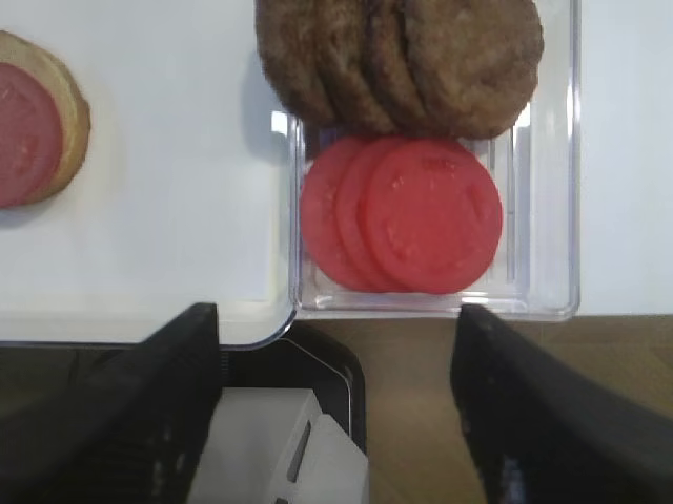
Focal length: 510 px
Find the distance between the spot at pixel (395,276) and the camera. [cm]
24.1 cm
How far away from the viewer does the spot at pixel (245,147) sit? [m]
0.289 m
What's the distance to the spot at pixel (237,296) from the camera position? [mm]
287 mm
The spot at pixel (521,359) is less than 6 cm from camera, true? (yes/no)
no
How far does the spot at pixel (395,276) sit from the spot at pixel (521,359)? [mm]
151 mm
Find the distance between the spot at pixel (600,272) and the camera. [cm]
28.1 cm
